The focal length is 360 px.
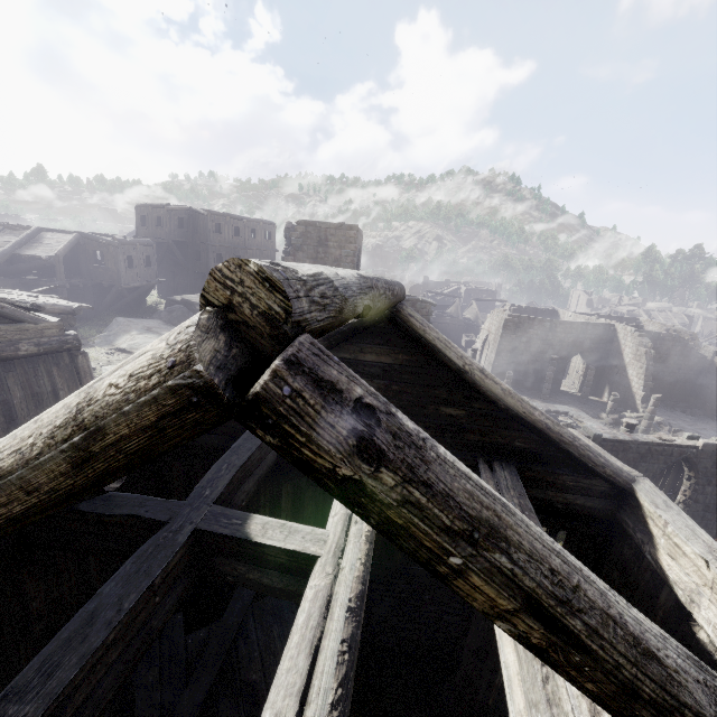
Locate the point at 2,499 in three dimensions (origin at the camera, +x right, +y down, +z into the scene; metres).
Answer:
(-1.51, 0.60, 1.53)

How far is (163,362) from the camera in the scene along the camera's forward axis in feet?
4.25

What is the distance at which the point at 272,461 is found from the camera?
6.57 meters

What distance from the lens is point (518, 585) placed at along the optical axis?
1.34 metres

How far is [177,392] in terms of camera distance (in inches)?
50.3

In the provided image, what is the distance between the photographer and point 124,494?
468 cm

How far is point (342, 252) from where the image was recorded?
2442 centimetres

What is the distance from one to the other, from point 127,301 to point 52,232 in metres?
5.91

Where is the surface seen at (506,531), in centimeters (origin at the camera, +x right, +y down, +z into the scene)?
(57, 67, 138)

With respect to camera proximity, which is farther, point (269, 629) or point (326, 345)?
point (269, 629)

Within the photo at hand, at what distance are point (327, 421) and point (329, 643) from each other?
292 cm

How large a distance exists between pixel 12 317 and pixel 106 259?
1814 cm

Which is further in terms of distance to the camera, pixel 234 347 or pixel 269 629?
pixel 269 629

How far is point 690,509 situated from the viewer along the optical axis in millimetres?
15211

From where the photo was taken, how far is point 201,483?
4922mm

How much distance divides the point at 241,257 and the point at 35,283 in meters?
17.7

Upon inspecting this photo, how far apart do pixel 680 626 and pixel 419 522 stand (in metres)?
5.89

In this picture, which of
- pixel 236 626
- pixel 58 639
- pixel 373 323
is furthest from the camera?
pixel 236 626

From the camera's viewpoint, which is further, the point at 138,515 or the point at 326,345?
the point at 326,345

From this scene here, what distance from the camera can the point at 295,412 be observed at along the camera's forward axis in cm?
128

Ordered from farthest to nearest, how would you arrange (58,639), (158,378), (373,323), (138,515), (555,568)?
(373,323), (138,515), (58,639), (555,568), (158,378)

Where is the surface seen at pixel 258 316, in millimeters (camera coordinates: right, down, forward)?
(-418, -175, 1493)

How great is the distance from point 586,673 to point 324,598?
2685 millimetres
